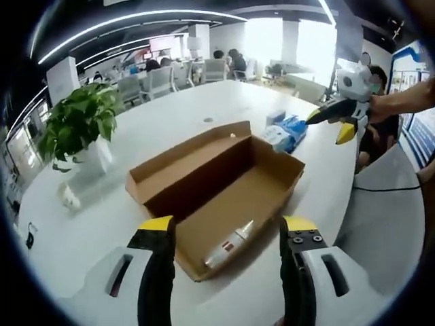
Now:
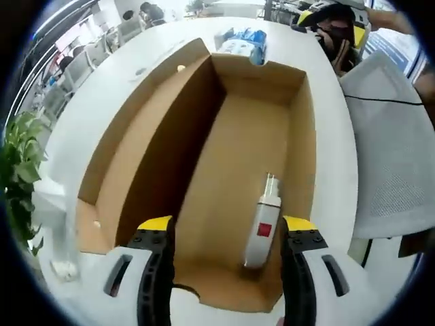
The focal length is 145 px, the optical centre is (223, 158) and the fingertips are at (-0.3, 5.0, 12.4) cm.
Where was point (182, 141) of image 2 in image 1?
[211, 180]
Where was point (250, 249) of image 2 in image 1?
[215, 254]
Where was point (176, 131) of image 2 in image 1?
[210, 173]
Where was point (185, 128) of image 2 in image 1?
[216, 174]
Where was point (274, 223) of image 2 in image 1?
[235, 246]
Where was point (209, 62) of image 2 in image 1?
[247, 141]
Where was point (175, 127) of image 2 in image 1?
[211, 170]
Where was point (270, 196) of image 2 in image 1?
[243, 231]
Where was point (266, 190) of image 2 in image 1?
[243, 227]
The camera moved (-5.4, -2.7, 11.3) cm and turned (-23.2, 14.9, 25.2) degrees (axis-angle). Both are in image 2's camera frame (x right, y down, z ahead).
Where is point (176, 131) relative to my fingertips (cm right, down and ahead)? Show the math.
In image 1: (210, 173)
Lens distortion: too large to triangulate
Estimated depth ≈ 16.0 cm
Right of the camera ≈ -5.5 cm
Down from the camera ≈ -3.1 cm
From the fingertips = (right, down, depth) - fingertips = (-5.5, -3.1, 16.0) - (-0.3, 5.0, 12.4) = (-5.2, -8.1, 3.6) cm
Between the fingers? no
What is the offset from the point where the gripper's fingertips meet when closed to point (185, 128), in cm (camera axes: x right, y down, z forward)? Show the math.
In image 1: (216, 174)
Lens distortion: too large to triangulate
Estimated depth ≈ 17.5 cm
Right of the camera ≈ -4.9 cm
Down from the camera ≈ -3.7 cm
From the fingertips = (right, down, depth) - fingertips = (-4.9, -3.7, 17.5) - (-0.3, 5.0, 12.4) = (-4.6, -8.7, 5.1) cm
Between the fingers? no
